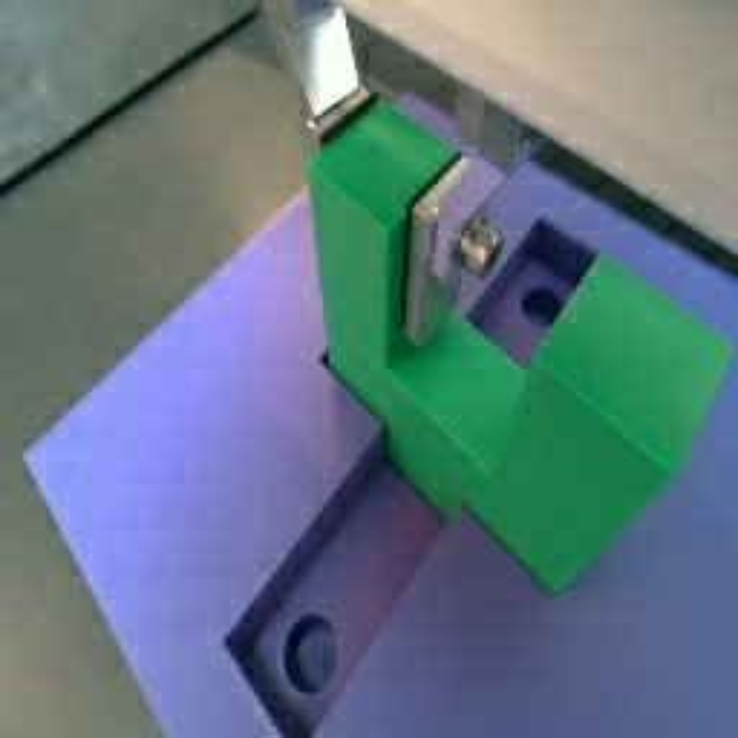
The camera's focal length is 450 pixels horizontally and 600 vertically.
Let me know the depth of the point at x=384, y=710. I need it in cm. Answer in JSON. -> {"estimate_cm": 12.6}
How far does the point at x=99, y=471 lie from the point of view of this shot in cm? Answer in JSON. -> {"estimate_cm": 16.4}
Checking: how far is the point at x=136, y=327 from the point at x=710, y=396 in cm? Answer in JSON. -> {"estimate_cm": 26.8}
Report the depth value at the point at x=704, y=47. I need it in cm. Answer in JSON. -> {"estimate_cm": 5.4}
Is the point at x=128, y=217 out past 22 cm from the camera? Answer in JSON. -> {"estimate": true}
